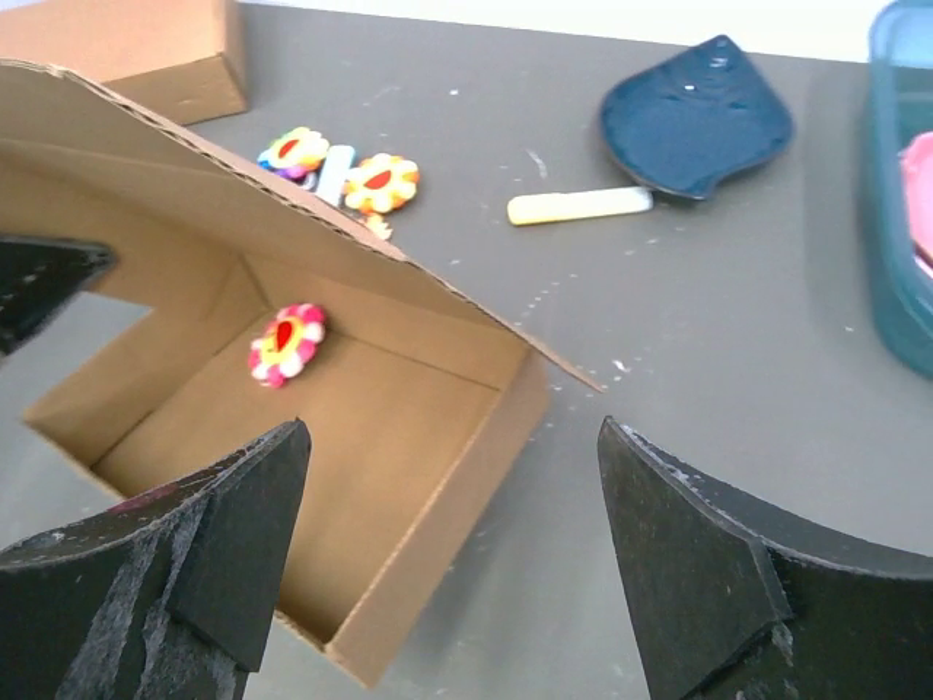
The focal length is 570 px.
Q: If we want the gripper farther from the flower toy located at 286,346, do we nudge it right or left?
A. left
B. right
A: B
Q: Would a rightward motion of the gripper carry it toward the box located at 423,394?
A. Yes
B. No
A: B
